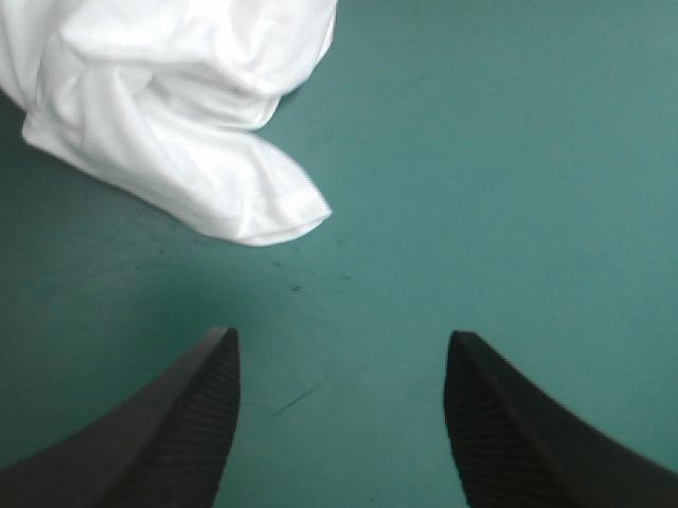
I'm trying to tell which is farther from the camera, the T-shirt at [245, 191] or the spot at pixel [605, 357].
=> The spot at pixel [605, 357].
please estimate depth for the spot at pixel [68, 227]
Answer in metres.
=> 0.284 metres.
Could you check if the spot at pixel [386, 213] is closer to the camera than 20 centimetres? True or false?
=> False.
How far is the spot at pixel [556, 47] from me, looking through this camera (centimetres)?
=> 40.0 centimetres.
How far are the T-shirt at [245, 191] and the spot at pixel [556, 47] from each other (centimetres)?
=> 26.5 centimetres.
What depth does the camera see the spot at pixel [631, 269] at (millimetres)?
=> 400 millimetres.
